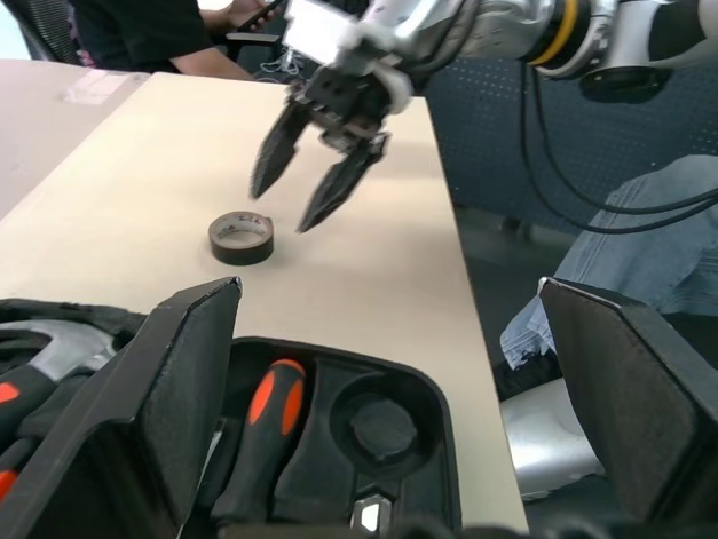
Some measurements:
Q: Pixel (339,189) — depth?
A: Maybe 316 millimetres.
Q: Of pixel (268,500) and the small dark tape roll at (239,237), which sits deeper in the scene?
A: The small dark tape roll at (239,237), I'd say.
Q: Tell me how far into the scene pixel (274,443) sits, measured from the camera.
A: Its depth is about 216 millimetres.
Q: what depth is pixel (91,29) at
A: About 893 millimetres from the camera.
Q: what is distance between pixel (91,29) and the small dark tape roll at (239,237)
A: It comes to 826 millimetres.
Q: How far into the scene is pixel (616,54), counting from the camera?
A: Pixel (616,54) sits about 333 millimetres away.
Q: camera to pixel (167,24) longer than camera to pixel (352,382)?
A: yes
